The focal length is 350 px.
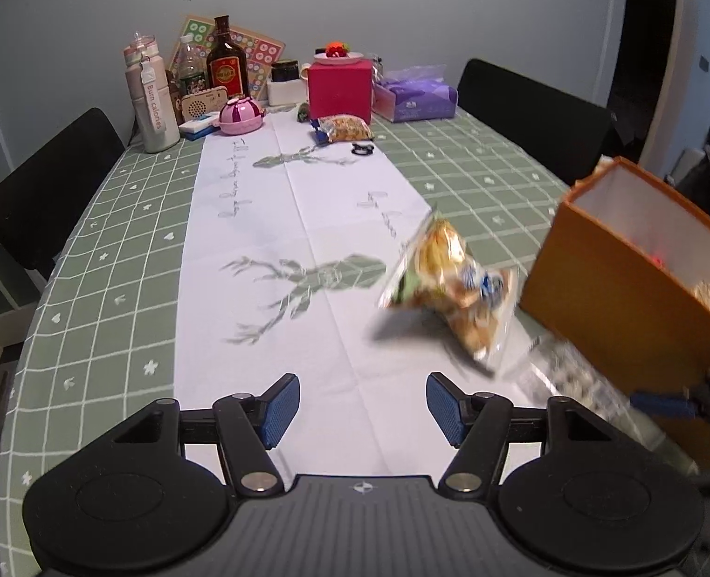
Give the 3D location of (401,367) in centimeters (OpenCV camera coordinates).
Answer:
(3.5, 5.9, 25.4)

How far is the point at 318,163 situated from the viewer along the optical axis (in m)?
0.49

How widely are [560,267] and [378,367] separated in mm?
162

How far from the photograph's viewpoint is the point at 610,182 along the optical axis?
0.32 metres

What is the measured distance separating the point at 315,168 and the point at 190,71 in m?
0.51

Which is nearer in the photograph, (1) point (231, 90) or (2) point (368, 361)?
(2) point (368, 361)

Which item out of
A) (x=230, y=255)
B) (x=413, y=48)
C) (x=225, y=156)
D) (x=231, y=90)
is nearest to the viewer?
(x=230, y=255)

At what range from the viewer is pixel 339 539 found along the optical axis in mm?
45

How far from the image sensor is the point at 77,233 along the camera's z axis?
394 mm

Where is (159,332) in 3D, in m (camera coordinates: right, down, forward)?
(-0.176, 0.038, 0.276)

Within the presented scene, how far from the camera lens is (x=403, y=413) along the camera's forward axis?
22.7 cm

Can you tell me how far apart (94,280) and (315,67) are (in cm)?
49.7

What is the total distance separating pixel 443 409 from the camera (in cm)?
11.3

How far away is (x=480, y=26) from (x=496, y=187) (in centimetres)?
70.2

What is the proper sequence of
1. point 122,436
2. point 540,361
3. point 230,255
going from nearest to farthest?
point 122,436
point 540,361
point 230,255

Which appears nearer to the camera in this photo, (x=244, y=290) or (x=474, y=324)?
(x=474, y=324)

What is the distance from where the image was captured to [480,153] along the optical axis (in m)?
0.53

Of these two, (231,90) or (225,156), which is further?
(231,90)

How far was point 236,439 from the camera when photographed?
0.07m

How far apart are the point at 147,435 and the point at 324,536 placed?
0.198ft

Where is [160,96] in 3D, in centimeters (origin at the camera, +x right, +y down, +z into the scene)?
(-36.7, -36.4, 50.7)

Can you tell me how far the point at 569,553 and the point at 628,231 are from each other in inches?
17.46

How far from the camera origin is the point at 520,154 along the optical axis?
538 mm
